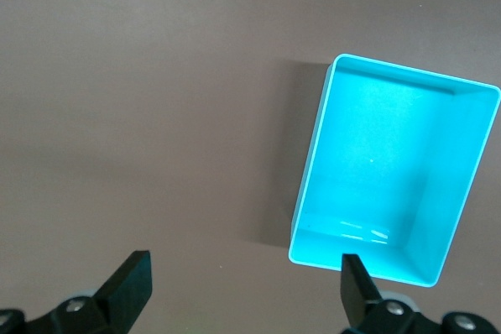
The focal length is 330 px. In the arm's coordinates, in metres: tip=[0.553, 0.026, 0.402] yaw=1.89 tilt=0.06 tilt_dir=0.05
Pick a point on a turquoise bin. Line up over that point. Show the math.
Turquoise bin: pixel (315, 142)
Spot straight below the gripper: (265, 135)
Offset right in the picture ≈ 0.074 m
Offset up in the picture ≈ 0.004 m
Picture right, in the arm's axes = (cos(yaw), sin(yaw)) = (cos(1.89), sin(1.89)) = (-0.314, 0.949)
Picture up, in the arm's axes = (-sin(yaw), cos(yaw)) = (-0.949, -0.314)
Move = offset right × picture right + offset up × picture up = 0.074 × (-0.314, 0.949) + 0.004 × (-0.949, -0.314) = (-0.027, 0.069) m
New position = tip + move = (0.553, 0.026) + (-0.027, 0.069) = (0.526, 0.095) m
Distance to move = √((-0.027)² + 0.069²) = 0.074 m
Already lined up (within 0.02 m)? 0.074 ≥ 0.02, so no
